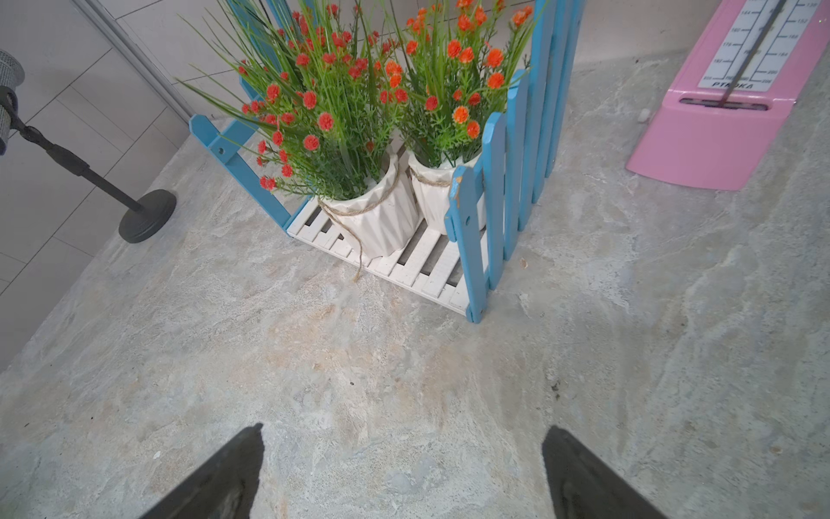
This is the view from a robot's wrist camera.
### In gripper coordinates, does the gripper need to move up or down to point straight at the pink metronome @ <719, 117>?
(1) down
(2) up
2

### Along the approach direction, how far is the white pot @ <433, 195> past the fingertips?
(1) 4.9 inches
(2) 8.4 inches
2

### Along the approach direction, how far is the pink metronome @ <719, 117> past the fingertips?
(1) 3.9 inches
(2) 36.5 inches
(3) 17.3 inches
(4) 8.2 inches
4

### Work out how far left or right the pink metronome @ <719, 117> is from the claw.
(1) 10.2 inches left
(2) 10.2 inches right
2

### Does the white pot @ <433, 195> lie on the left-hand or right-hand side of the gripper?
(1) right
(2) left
1

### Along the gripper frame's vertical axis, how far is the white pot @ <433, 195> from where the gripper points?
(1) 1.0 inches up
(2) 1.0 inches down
1

